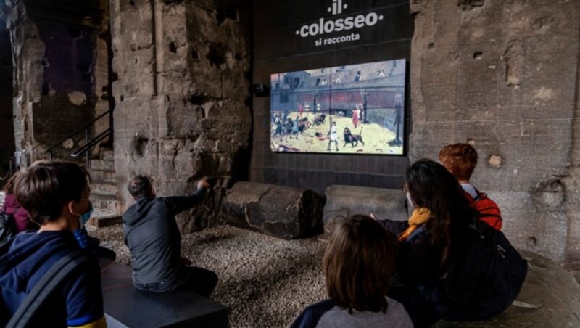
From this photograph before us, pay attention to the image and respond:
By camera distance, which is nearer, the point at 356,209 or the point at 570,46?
the point at 570,46

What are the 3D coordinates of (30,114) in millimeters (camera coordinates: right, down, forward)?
(-5307, -1014, 8039)

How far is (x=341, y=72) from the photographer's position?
204 inches

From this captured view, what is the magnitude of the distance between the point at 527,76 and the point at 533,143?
0.57 meters

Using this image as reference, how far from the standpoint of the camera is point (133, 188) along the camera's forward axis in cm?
276

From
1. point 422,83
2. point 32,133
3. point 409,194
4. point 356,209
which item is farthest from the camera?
point 32,133

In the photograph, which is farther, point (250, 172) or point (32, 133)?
point (32, 133)

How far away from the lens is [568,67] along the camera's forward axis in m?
3.20

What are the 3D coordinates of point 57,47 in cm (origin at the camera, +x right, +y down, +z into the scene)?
(-491, -246, 832)

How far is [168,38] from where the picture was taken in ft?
18.1

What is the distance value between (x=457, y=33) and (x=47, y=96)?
7996 millimetres

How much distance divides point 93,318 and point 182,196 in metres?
1.93

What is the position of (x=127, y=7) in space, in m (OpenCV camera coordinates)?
(-2.41, -2.32, 5.85)

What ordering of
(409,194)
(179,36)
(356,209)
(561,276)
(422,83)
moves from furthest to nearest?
(179,36) > (356,209) > (422,83) > (561,276) > (409,194)

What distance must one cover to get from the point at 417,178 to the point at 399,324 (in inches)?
24.8

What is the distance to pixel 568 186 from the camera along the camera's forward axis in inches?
129

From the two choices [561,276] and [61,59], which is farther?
[61,59]

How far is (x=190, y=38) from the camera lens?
18.3 ft

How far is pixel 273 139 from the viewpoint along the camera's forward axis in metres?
6.02

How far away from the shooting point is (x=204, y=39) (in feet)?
18.9

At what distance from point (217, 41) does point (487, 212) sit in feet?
16.0

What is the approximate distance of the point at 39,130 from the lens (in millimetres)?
8102

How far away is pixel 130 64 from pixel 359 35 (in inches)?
134
